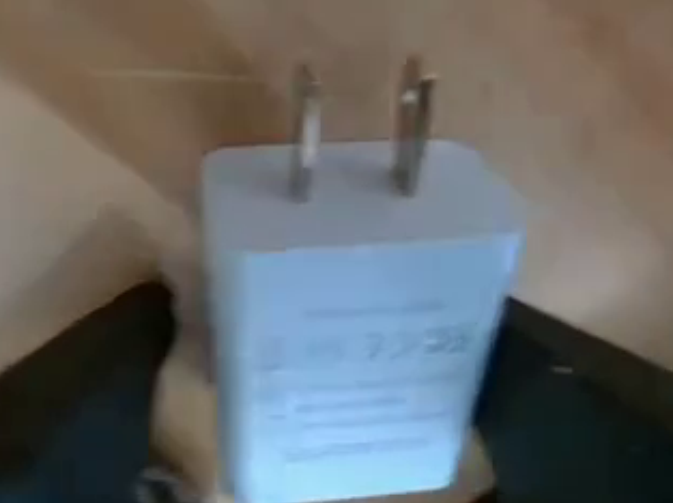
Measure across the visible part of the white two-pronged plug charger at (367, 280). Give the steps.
Physical size ~ 5.1 cm
Edge pixels: (357, 143), (383, 495)
Size in pixels = sqrt((383 - 357)**2 + (495 - 143)**2) = 353 px
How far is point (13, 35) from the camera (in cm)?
7.8
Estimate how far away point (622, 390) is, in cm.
7.0
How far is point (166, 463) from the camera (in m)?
0.119
